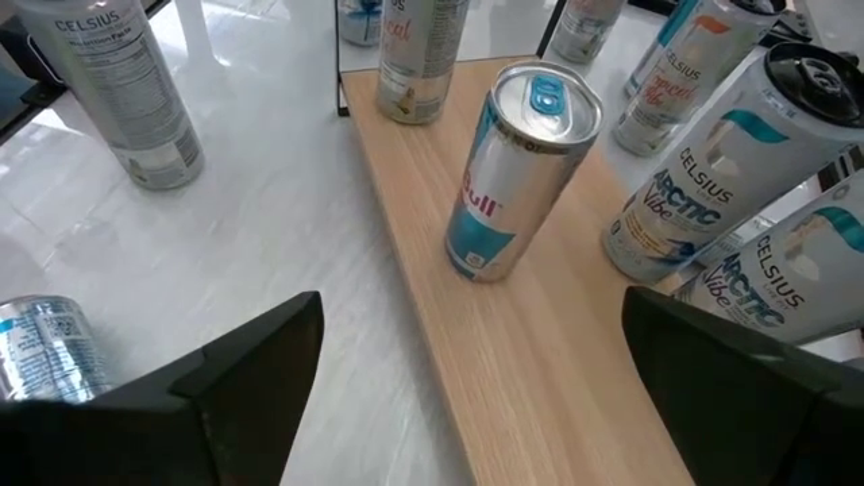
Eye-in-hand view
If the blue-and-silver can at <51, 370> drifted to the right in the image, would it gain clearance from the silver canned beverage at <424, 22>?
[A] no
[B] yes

A

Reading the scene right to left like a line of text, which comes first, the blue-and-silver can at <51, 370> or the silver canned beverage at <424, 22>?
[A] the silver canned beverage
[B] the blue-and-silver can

A

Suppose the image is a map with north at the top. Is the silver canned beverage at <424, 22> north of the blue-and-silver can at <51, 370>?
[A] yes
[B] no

A

